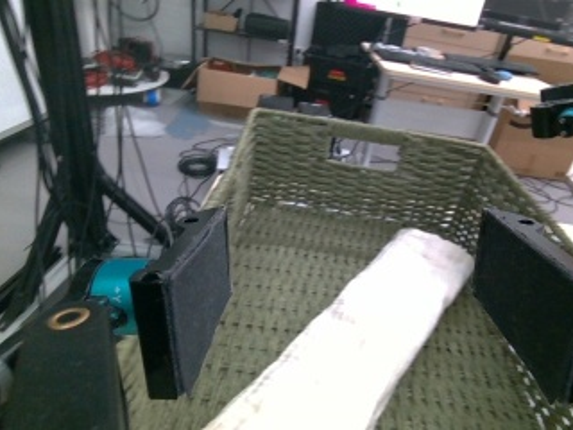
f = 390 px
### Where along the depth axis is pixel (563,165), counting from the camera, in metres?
2.297 m

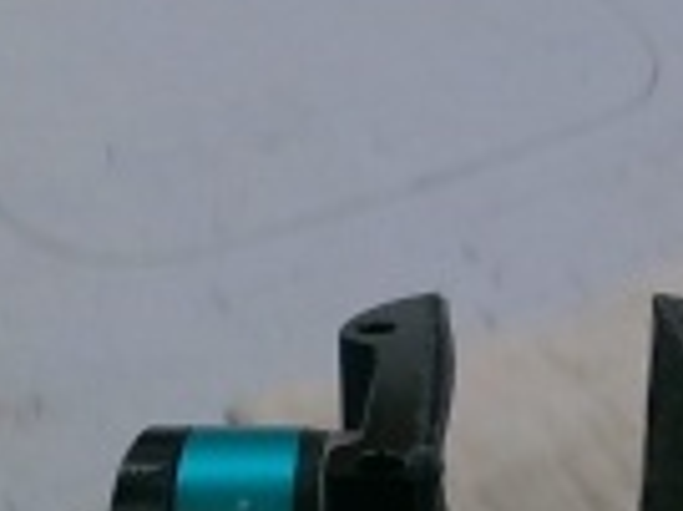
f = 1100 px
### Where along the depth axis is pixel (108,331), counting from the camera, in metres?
0.174 m

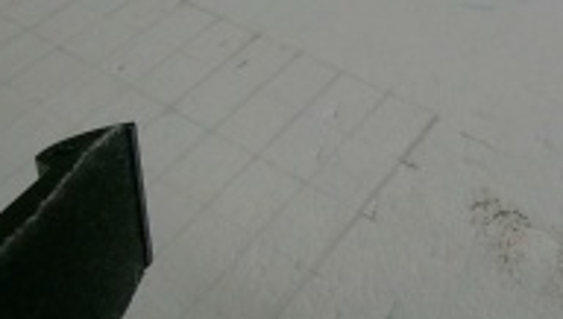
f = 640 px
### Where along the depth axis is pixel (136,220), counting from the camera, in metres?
0.102 m

